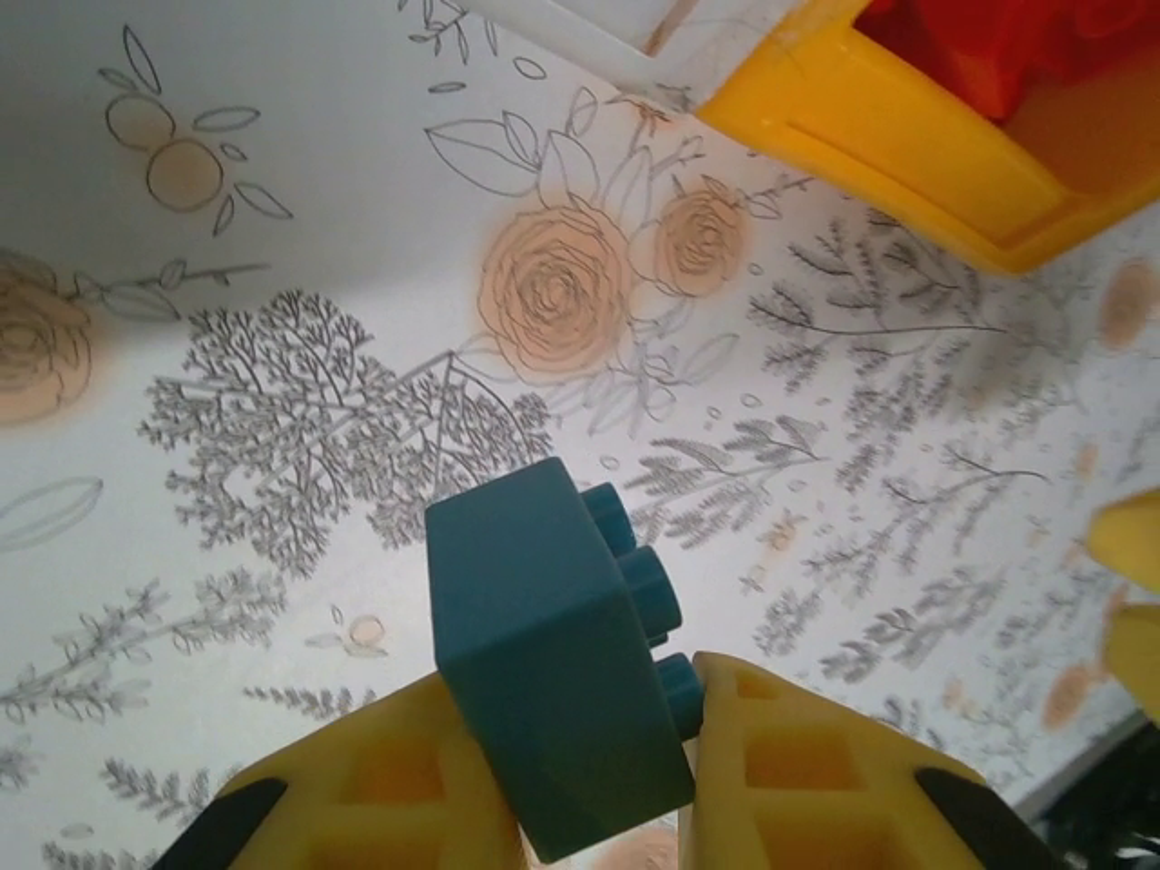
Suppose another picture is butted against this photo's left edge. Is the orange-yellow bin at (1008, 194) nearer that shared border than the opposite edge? No
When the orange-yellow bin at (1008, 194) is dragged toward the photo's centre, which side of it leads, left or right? Left
